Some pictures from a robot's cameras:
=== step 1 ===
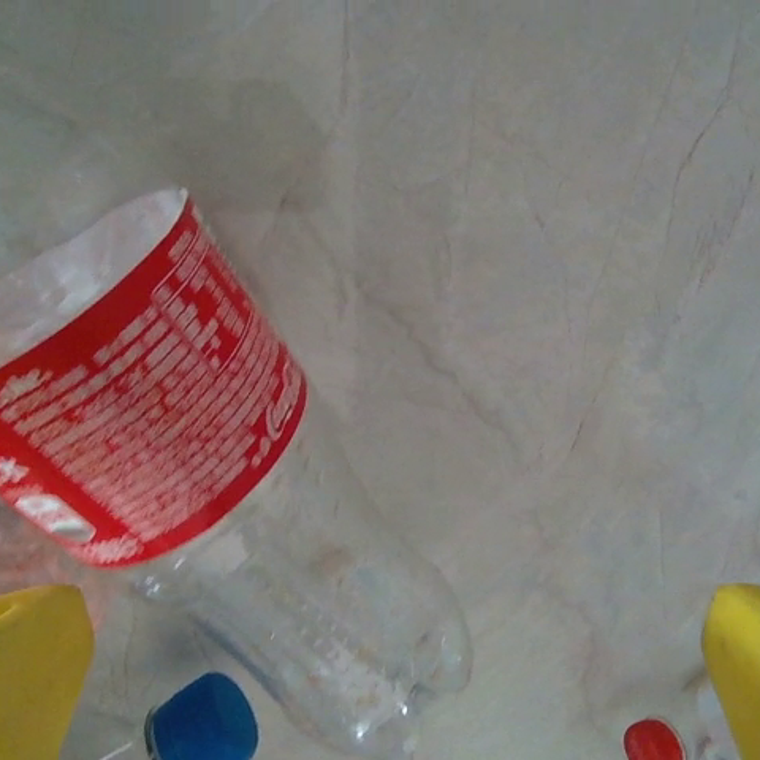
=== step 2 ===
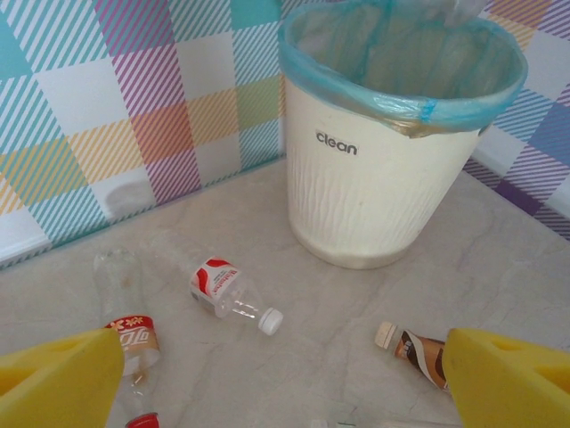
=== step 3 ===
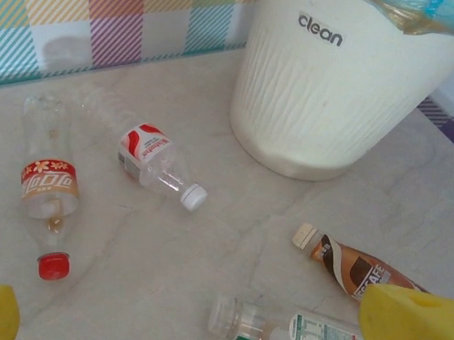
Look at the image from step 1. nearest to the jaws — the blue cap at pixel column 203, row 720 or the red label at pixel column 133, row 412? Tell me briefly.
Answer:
The red label is nearer.
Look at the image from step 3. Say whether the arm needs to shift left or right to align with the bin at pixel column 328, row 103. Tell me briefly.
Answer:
Pretty sure it's right.
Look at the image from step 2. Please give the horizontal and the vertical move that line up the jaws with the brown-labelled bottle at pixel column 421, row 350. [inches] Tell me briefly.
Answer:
6.7 inches right and 10.1 inches down, then it's aligned.
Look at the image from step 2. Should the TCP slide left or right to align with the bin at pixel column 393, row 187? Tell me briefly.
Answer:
Right!
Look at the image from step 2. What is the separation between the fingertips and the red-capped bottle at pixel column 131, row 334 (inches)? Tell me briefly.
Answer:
That's about 14.2 inches.
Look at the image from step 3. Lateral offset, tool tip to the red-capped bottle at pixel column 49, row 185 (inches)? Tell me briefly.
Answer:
Around 5.8 inches left.
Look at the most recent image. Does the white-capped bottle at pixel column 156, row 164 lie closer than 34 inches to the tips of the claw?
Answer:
yes
